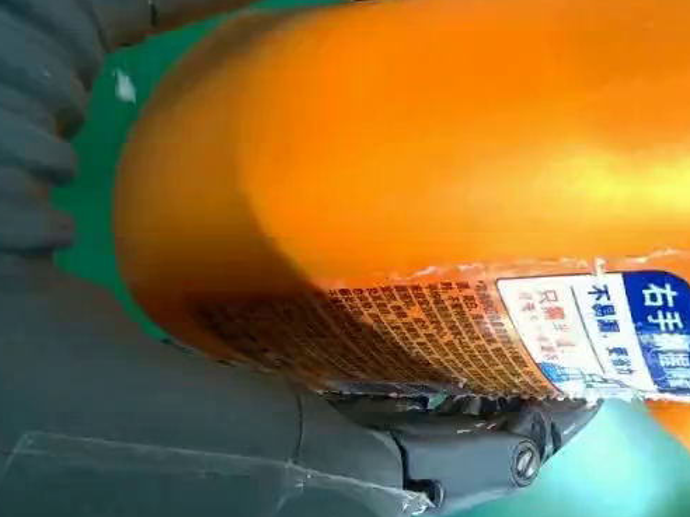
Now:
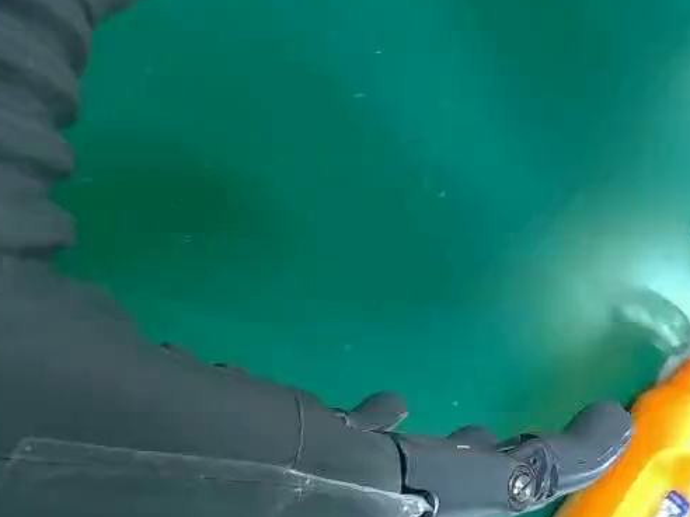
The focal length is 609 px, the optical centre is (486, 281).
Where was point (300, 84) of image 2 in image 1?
out of view
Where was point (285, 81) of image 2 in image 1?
out of view
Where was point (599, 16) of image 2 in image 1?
out of view
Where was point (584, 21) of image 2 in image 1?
out of view
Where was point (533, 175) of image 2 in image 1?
out of view
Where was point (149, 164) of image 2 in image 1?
out of view
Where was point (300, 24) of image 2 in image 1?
out of view
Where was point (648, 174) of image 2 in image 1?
out of view
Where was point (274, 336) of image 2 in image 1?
out of view
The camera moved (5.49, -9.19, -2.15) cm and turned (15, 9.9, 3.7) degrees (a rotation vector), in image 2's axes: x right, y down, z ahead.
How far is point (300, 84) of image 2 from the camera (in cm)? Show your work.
In image 1: out of view, so can't triangulate
Depth ≈ 19.8 cm
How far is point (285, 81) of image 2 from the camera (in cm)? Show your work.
In image 1: out of view, so can't triangulate
Depth ≈ 19.5 cm
